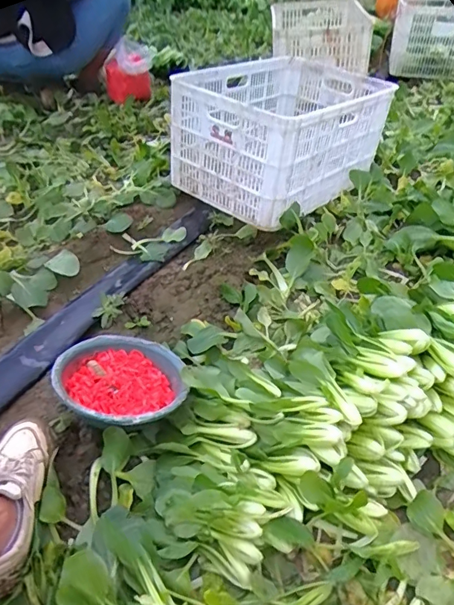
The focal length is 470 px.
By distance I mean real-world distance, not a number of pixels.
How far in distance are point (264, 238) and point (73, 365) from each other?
2.311 feet

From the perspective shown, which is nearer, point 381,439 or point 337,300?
point 381,439

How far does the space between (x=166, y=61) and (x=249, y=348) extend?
73.96 inches

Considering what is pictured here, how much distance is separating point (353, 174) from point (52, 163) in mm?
1046

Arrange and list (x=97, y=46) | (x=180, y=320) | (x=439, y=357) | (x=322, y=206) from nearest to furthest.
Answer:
1. (x=439, y=357)
2. (x=180, y=320)
3. (x=322, y=206)
4. (x=97, y=46)

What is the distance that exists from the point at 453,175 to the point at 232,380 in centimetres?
125.5

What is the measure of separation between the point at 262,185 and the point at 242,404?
65.1 cm

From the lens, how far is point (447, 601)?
0.67 meters

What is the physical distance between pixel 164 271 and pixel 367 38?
4.915 feet

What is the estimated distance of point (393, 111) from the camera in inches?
80.59

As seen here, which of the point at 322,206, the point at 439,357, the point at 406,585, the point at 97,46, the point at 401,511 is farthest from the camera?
the point at 97,46

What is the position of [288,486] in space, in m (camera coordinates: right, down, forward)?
(0.099, 0.296, 0.756)

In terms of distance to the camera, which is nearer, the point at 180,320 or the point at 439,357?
the point at 439,357

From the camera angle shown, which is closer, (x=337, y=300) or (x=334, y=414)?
(x=334, y=414)

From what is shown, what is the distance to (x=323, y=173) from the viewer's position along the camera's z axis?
1.37m

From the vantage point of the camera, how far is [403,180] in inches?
62.61

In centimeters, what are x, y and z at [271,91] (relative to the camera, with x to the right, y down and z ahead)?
(16.2, -76.0, 169.1)

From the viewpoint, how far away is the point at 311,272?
1.23m

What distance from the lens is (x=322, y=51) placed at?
2055 millimetres

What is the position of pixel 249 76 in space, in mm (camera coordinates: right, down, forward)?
(75, -763, 1590)

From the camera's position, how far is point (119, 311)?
1.08m

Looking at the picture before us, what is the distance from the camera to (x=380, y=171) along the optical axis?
1653 mm

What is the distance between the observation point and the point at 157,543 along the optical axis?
2.326ft
